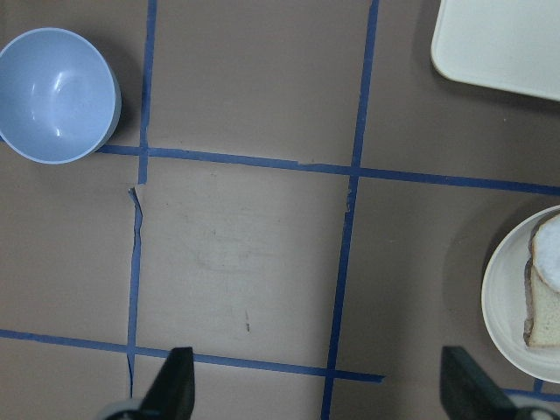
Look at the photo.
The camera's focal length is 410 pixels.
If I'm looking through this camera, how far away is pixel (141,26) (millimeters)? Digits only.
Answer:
450
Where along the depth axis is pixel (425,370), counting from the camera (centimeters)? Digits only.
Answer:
47.6
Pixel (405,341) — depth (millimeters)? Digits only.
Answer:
474
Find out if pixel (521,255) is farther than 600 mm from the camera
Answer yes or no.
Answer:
no
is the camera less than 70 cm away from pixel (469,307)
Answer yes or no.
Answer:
yes
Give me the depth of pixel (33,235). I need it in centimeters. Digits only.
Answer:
48.2
